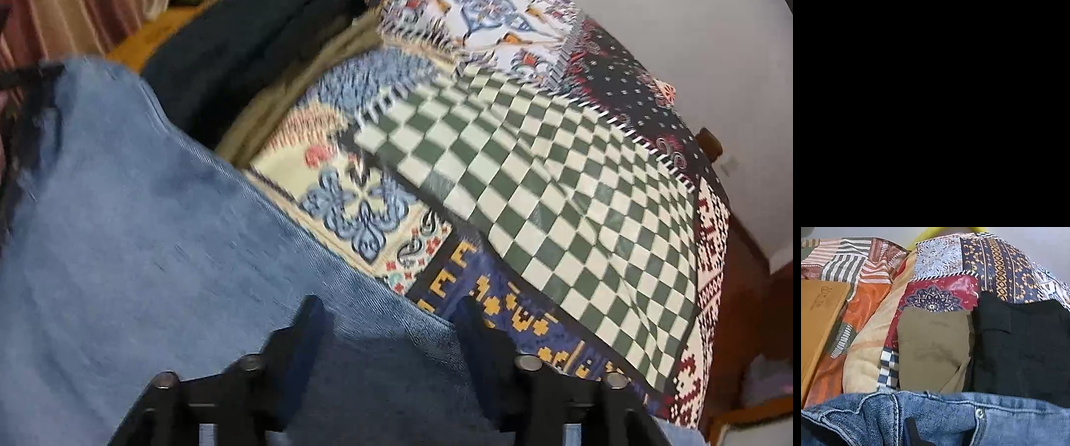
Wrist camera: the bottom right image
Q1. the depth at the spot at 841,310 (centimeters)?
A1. 41cm

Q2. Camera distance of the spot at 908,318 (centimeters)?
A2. 30cm

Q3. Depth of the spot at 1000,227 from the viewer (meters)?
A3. 1.11m

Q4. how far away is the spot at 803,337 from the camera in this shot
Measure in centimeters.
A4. 31cm

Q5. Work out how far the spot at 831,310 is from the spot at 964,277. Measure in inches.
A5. 11in

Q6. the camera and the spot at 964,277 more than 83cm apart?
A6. No

